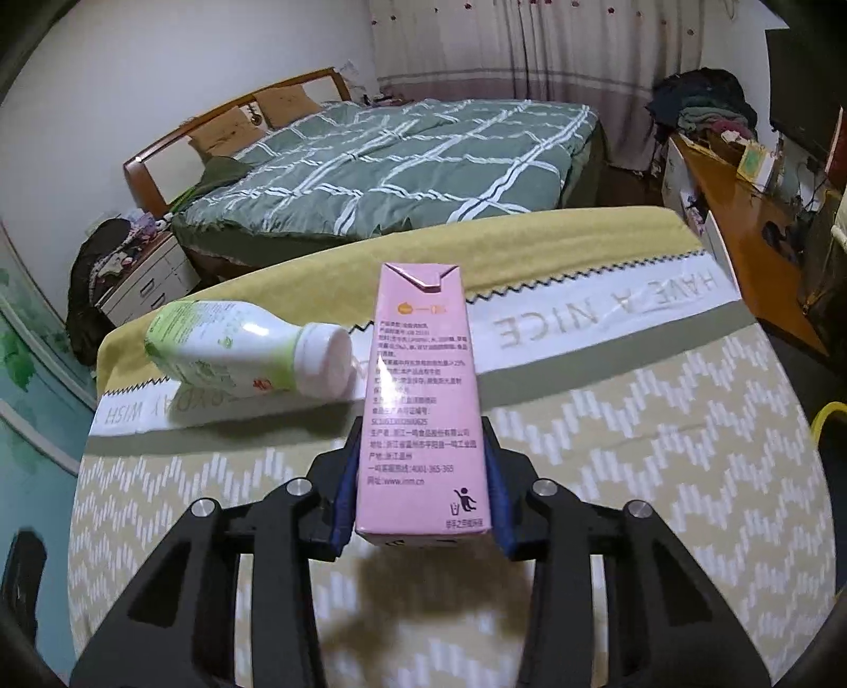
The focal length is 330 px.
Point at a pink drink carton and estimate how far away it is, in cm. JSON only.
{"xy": [419, 403], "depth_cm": 10.9}
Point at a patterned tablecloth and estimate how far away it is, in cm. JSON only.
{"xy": [636, 450], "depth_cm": 13.0}
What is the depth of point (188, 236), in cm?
128.5
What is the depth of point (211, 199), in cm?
119.3
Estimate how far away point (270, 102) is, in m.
1.682
